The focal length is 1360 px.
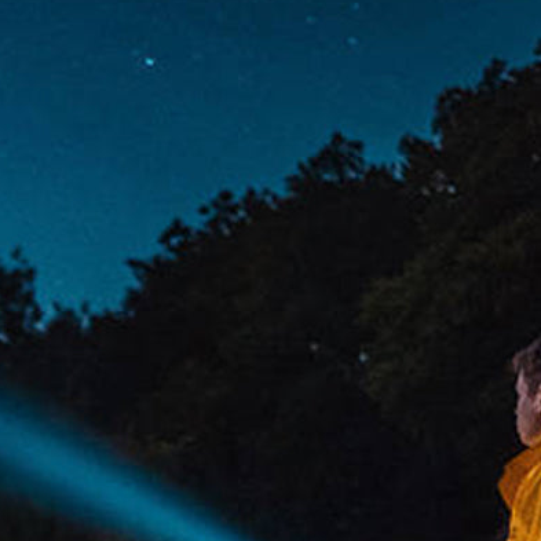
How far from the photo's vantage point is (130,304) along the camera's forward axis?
1672 inches

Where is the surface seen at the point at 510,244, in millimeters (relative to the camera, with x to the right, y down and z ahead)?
(3560, -380, 20623)

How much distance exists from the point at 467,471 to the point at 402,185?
12.2 meters

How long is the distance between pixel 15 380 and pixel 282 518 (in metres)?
8.45

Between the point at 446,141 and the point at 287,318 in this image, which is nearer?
the point at 446,141

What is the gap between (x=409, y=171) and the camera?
30442 mm

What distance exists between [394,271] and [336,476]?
505cm

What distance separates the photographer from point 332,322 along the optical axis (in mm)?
32399

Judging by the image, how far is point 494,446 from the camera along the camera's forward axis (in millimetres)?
23751

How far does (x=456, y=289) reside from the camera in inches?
827

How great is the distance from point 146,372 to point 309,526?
1083cm

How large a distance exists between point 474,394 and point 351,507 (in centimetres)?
955

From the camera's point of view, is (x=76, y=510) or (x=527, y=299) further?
(x=76, y=510)

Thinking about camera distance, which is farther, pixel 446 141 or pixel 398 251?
pixel 398 251

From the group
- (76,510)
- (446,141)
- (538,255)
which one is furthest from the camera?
(76,510)

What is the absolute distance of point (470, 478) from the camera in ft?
92.7

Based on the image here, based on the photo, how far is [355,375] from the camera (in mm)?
30662

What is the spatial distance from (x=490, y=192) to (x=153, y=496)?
465 inches

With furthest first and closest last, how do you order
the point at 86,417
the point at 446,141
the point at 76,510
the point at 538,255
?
the point at 86,417, the point at 76,510, the point at 446,141, the point at 538,255

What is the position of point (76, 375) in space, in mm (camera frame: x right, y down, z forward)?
(-5316, 2861, 37092)

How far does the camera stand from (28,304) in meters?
43.1

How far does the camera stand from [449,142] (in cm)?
2454

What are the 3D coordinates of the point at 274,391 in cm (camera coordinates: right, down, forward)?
(10, 291, 3275)
